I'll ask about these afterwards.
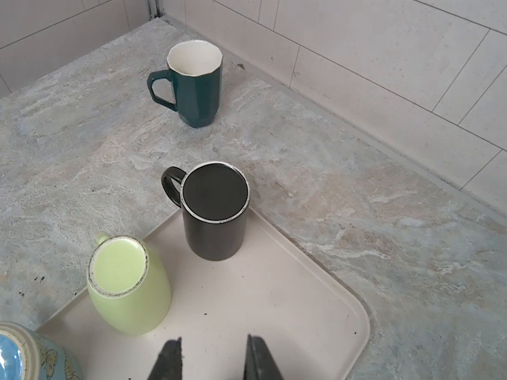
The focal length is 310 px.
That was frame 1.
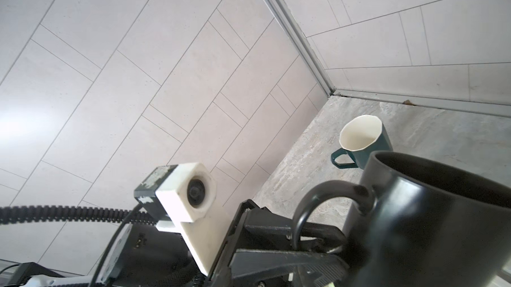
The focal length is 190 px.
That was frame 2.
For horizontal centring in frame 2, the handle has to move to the left.
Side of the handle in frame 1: left.
